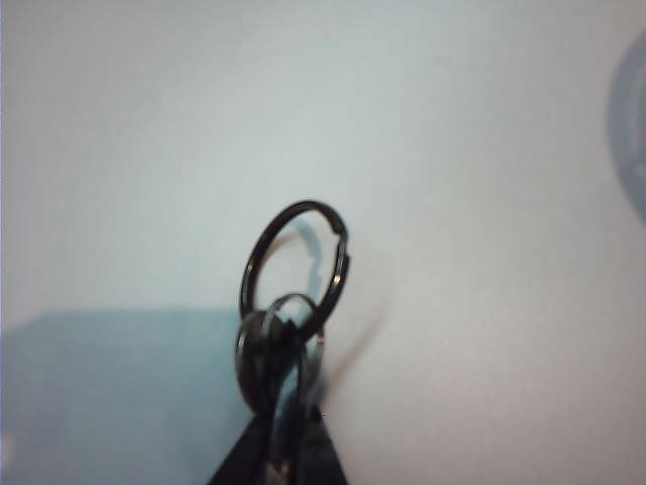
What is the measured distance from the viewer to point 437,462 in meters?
0.101

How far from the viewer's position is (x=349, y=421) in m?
0.103

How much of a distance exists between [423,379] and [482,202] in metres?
0.046

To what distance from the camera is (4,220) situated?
0.118 metres

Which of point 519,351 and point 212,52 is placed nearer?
point 519,351

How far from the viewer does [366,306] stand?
10.9 cm

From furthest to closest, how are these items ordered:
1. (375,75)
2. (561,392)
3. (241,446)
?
(375,75) → (561,392) → (241,446)

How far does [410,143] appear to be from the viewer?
0.119 metres

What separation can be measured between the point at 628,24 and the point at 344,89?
8.0 cm

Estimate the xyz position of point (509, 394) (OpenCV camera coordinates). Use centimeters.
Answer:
(4.0, 3.4, 10.3)

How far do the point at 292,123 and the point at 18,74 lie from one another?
0.259ft

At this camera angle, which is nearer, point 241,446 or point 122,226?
point 241,446

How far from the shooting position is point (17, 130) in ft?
0.406

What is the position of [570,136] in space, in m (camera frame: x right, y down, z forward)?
(0.061, -0.027, 0.118)

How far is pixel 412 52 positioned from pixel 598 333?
8.5 cm

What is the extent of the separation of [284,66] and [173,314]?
0.072 m

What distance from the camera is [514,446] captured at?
0.331 ft

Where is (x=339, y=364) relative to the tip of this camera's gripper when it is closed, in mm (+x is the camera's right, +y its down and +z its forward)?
(11, -10, 11)

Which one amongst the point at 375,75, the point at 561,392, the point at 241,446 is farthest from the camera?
the point at 375,75

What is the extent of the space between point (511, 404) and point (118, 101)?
125mm

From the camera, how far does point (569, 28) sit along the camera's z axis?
0.126 meters

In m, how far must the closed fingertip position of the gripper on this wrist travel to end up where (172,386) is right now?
0.030

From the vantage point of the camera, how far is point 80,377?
0.108 m

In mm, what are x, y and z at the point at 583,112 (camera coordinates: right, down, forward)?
(66, -34, 120)

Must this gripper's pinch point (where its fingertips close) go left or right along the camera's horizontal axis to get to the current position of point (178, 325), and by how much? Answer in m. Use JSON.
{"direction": "left", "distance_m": 0.027}

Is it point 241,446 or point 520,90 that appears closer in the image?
point 241,446
